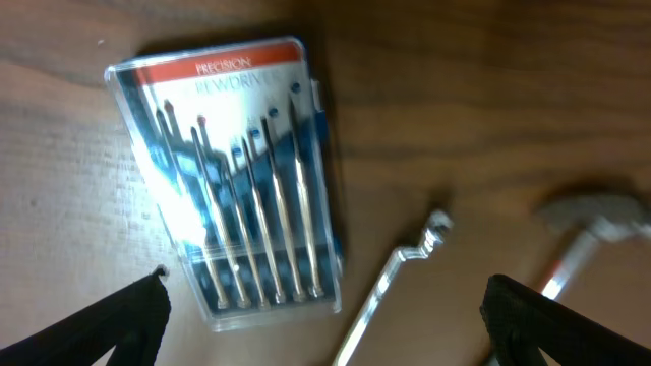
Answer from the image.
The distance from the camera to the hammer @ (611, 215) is 167 millimetres.
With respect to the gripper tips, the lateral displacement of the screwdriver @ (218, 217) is 50 millimetres left.
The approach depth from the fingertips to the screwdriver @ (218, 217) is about 63 millimetres.
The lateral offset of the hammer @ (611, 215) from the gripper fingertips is 147 millimetres right.
